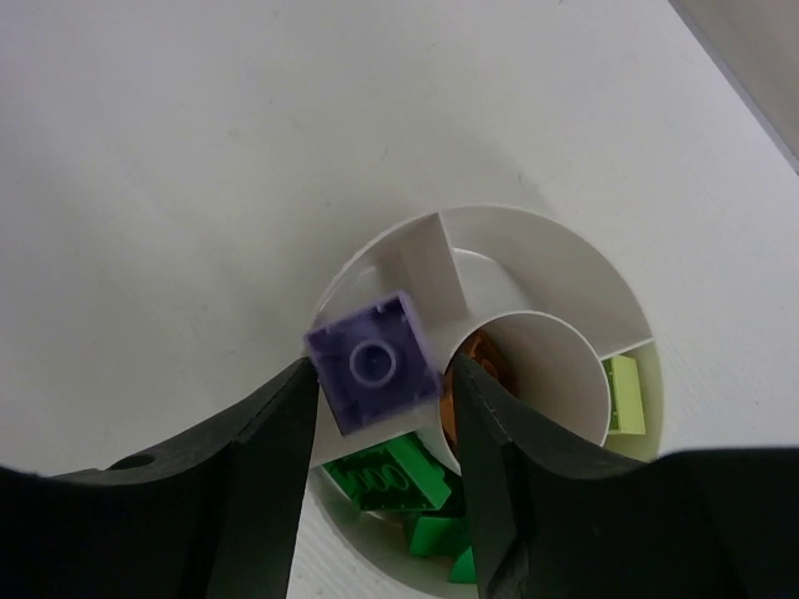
The sideways direction that takes the gripper away from the green lego at [628, 421] is left.
The green lego at [628, 421] is offset from the lavender lego at [370, 356], in the camera's directions, by 0.100 m to the right, 0.033 m down and 0.059 m forward.
